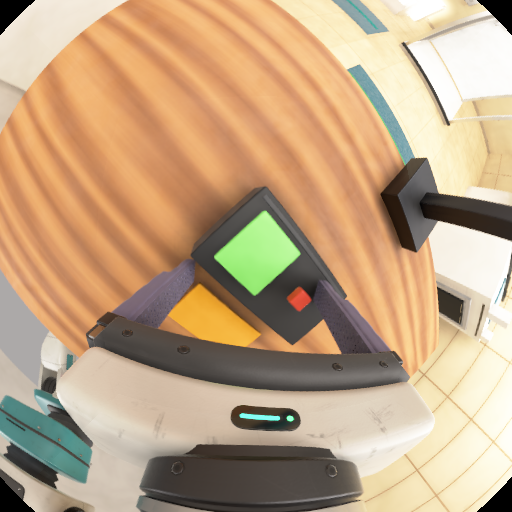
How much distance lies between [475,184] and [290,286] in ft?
11.046

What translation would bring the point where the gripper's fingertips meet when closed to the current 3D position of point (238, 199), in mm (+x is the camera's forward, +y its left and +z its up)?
(1, 18, 85)

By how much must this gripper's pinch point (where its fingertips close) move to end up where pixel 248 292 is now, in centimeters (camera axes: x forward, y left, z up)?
(-1.5, 0.7, -0.9)

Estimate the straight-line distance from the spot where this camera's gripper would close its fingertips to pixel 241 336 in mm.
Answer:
93

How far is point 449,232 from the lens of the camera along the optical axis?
1024 millimetres

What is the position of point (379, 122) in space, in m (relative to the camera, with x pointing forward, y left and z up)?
(0.214, -0.180, 0.195)

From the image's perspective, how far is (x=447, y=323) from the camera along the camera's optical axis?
3.695 feet

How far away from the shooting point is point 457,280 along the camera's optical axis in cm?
79.6

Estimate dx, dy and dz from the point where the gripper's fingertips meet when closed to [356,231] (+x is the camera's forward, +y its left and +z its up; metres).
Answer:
(0.045, -0.136, 0.059)

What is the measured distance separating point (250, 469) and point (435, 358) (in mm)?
1921

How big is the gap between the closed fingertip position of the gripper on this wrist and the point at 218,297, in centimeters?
5.8

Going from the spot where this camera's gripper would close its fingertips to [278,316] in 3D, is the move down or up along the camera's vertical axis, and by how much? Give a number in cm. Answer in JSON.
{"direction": "down", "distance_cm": 3.8}

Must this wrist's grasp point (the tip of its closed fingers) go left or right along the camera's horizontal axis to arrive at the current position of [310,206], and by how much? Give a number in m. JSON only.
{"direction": "right", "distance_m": 0.064}

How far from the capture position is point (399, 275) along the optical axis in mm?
301

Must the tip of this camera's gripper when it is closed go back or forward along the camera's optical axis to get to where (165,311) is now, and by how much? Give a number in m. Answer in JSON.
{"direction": "back", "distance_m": 0.074}

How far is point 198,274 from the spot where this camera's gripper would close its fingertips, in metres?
0.066

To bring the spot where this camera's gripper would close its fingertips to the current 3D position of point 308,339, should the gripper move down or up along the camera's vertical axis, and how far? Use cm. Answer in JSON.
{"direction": "down", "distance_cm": 10.2}

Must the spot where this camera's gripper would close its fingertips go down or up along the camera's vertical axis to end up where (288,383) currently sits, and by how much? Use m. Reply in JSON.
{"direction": "down", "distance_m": 0.016}

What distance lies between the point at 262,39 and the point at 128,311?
1.035 ft

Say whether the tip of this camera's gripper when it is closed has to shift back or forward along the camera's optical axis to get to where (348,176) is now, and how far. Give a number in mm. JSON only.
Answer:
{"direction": "forward", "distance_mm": 21}
